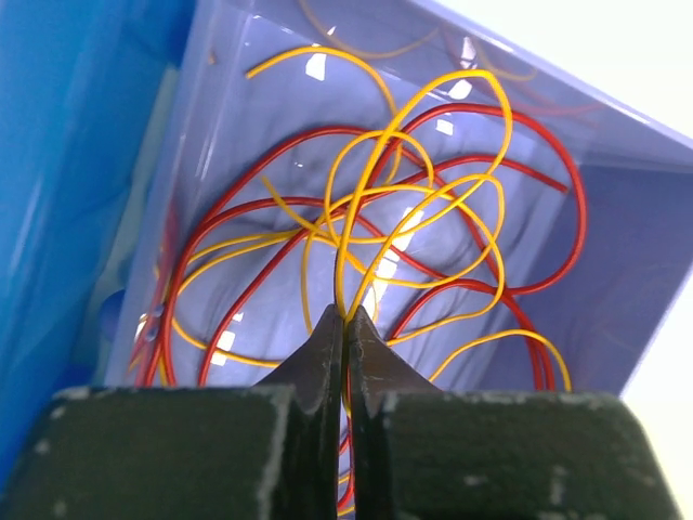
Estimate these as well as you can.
viewer distance to the surface at column 454, row 215 (centimetres): 19.0
spatial distance the surface at column 454, row 215 to the surface at column 499, row 21 (centimetres): 8.1
nearest to cam (the surface at column 556, row 293|the surface at column 455, row 384): surface at column 556, row 293
camera range to the surface at column 499, row 21 (centimetres): 17.3
the surface at column 447, row 74 z-depth (centimetres): 14.3
spatial distance the surface at column 434, row 179 to the surface at column 339, row 352 (centimetres): 10.3
sensor-to-surface at column 339, row 352 distance (centimetres): 10.1
